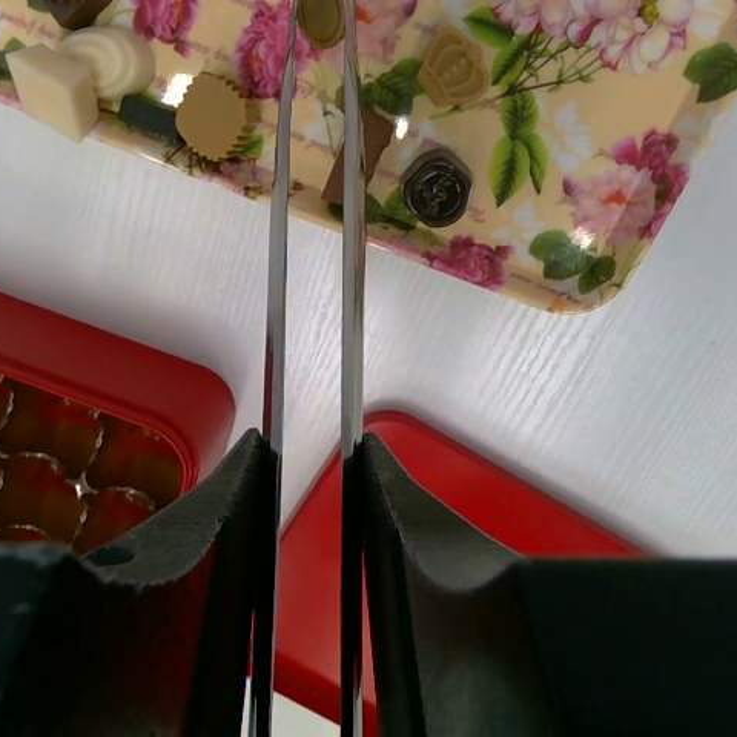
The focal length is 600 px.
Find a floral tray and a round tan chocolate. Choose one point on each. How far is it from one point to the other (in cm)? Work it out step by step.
Floral tray: pixel (591, 123), depth ≈ 21.9 cm
Round tan chocolate: pixel (214, 111), depth ≈ 22.0 cm
Offset across the image ≈ 13.9 cm
Depth offset = 22.0 - 21.9 = 0.1 cm
Total distance = √(offset across the image² + depth offset²) = √(13.9² + 0.1²) = 13.9 cm
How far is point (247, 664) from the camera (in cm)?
10.6
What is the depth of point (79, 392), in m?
0.235
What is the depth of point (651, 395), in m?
0.255
